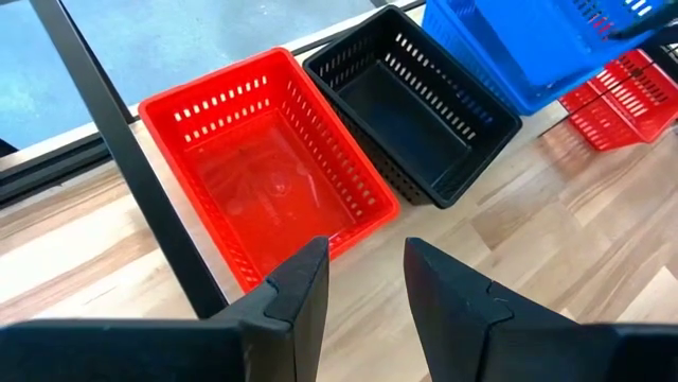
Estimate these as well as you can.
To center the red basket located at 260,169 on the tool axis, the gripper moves 79 mm left and 23 mm down.
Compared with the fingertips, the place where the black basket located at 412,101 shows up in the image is higher.
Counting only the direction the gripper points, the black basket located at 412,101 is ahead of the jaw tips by 260 mm.
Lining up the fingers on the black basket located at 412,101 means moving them 60 mm right and 25 mm up.
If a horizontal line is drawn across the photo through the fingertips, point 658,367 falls below it.
